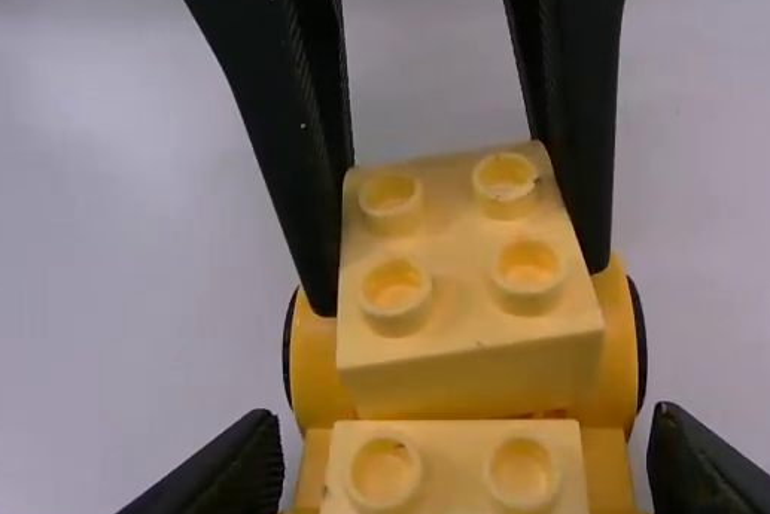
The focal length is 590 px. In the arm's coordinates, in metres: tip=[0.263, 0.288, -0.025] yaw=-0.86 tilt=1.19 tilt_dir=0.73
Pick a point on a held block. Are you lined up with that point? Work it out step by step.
Held block: pixel (462, 294)
Where the gripper would land if lowered straight down: (461, 440)
Gap right in the picture ≈ 0.003 m
Gap up in the picture ≈ 0.004 m
Picture right, in the arm's axes = (cos(yaw), sin(yaw)) = (cos(-0.86), sin(-0.86)) = (0.652, -0.758)
Picture up, in the arm's axes = (-sin(yaw), cos(yaw)) = (0.758, 0.652)
Move = gap right × picture right + gap up × picture up = 0.003 × (0.652, -0.758) + 0.004 × (0.758, 0.652) = (0.005, 0.000) m
Target = tip + move = (0.263, 0.288) + (0.005, 0.000) = (0.268, 0.288) m
Distance to move = √(0.005² + 0.000²) = 0.005 m
Lined up (within 0.02 m)? 0.005 < 0.02, so yes
